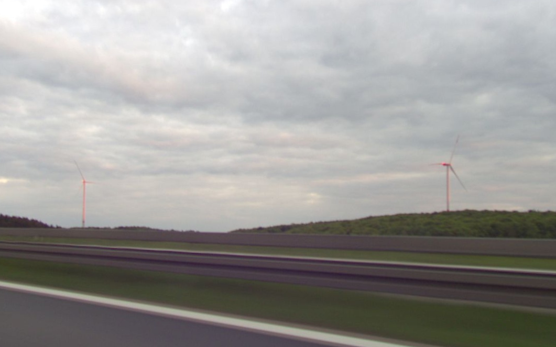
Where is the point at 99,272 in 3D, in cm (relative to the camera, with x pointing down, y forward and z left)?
(217, 1135, 403)

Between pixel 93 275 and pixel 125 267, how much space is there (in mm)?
1892

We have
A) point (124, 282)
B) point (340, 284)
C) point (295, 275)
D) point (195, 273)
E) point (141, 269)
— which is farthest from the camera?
point (124, 282)

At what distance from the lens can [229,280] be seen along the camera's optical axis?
8879 millimetres

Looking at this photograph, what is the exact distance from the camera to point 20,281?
10.8 m

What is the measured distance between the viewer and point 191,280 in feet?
32.2

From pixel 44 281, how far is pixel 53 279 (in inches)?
16.4

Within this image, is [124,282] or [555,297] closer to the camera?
[555,297]

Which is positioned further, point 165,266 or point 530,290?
point 165,266

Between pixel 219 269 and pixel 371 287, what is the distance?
2.68 meters

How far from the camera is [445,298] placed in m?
6.60

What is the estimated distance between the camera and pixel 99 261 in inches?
399

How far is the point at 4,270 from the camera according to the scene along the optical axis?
12697 millimetres

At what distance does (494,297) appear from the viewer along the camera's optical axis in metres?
5.99

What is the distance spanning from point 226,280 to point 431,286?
369cm

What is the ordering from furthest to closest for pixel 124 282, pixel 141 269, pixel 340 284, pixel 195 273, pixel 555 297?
pixel 124 282
pixel 141 269
pixel 195 273
pixel 340 284
pixel 555 297

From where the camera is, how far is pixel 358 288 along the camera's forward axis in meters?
6.94

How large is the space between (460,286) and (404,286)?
0.66 m

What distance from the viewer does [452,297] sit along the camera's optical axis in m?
6.23

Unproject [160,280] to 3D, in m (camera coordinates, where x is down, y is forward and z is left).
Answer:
(2.07, 10.23, 2.37)

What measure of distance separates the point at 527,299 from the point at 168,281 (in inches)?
244

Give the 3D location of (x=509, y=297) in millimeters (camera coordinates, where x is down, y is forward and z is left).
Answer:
(1315, 5946, -2503)

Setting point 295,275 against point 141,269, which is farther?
point 141,269
